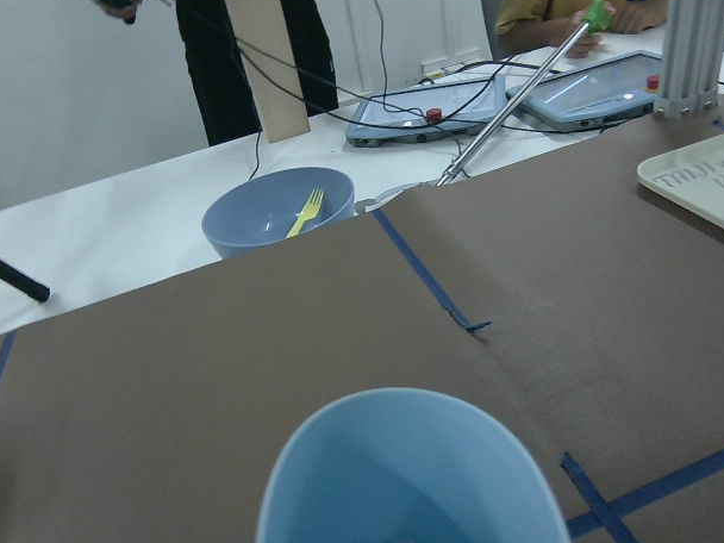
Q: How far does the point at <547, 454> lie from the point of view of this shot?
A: 33.3 centimeters
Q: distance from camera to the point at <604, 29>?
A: 132.2 centimeters
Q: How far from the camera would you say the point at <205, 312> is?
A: 52.2 centimeters
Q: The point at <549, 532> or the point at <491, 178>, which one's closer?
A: the point at <549, 532>
